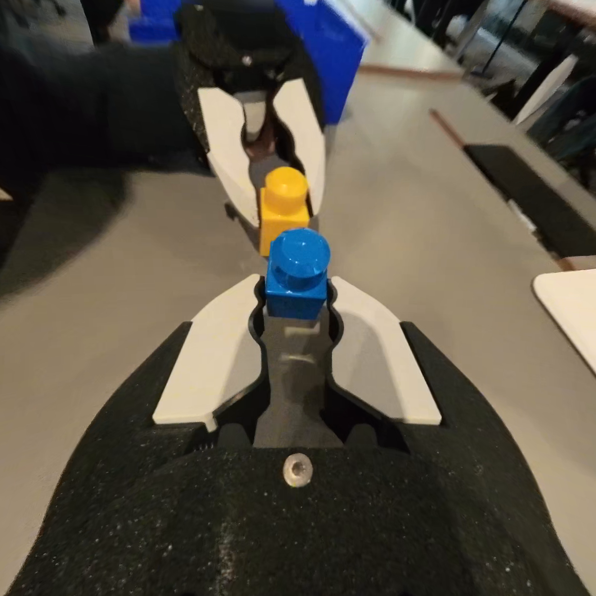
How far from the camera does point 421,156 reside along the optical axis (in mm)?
398

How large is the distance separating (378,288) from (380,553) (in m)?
0.23

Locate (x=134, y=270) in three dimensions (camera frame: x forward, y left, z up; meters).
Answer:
(0.230, 0.150, 0.026)

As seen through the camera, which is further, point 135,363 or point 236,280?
point 236,280

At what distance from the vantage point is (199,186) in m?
0.30

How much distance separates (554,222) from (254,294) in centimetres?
46.3

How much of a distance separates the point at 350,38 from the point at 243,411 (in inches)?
19.83

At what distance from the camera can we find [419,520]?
42mm

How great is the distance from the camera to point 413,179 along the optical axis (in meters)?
0.36

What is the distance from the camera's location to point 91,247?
0.23 metres

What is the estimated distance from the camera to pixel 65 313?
7.93 inches

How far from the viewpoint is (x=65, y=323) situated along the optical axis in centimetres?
19.8

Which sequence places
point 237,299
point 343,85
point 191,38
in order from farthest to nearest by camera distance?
point 343,85 → point 191,38 → point 237,299

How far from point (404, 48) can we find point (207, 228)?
0.76 m

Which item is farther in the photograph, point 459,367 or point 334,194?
point 334,194

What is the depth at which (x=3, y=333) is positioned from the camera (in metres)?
0.19

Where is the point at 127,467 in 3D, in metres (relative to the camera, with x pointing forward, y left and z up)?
(0.052, 0.035, -0.035)
